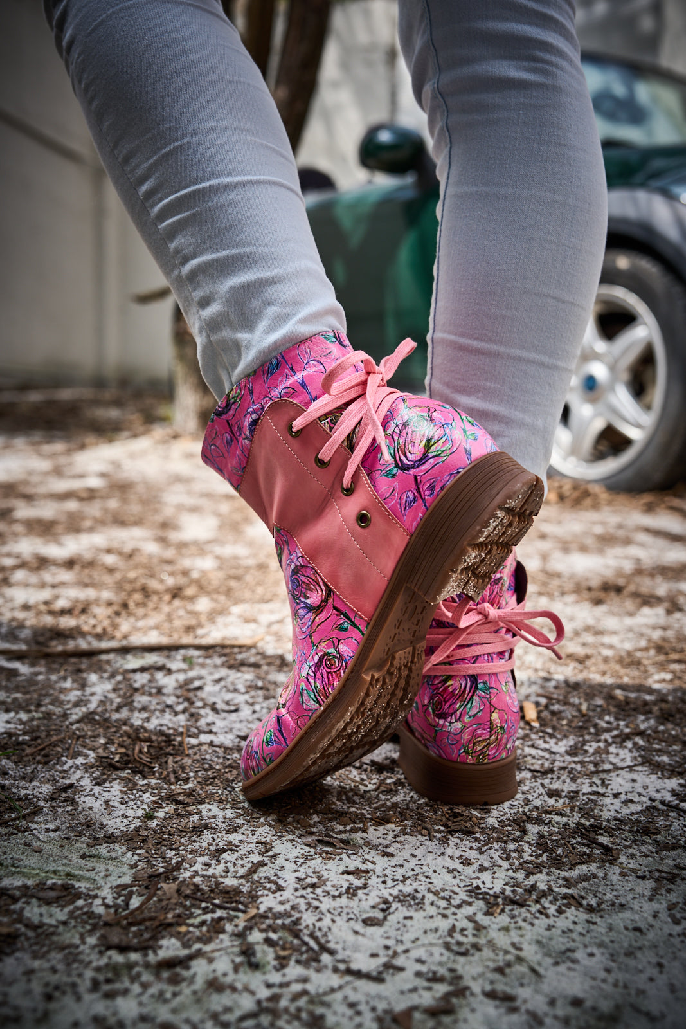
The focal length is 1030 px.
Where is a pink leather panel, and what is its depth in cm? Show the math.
Pixel: (321, 507)
Edges: (259, 423), (382, 591)
Size in the image = √((382 − 259)² + (591 − 423)²) = 208 px
Real size ≈ 13.4 cm
Distance = focal length × real size ÷ size in the image = 1030 × 13.4 ÷ 208 = 66.4 cm
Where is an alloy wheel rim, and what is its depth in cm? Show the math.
Pixel: (612, 388)
Edges: (591, 481), (634, 293)
Size in the image = √((634 − 591)² + (481 − 293)²) = 193 px
Real size ≈ 34.6 cm
Distance = focal length × real size ÷ size in the image = 1030 × 34.6 ÷ 193 = 184.7 cm
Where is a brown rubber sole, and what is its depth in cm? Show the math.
Pixel: (409, 615)
Edges: (255, 800), (517, 463)
Size in the image = √((517 − 255)² + (800 − 463)²) = 427 px
Real size ≈ 25.9 cm
Distance = focal length × real size ÷ size in the image = 1030 × 25.9 ÷ 427 = 62.5 cm
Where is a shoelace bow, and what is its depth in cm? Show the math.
Pixel: (360, 406)
Edges: (327, 460), (403, 339)
Size in the image = √((403 − 327)² + (460 − 339)²) = 143 px
Real size ≈ 9.1 cm
Distance = focal length × real size ÷ size in the image = 1030 × 9.1 ÷ 143 = 65.5 cm
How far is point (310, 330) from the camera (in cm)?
66.7
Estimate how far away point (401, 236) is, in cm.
202.3
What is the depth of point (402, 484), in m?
0.643
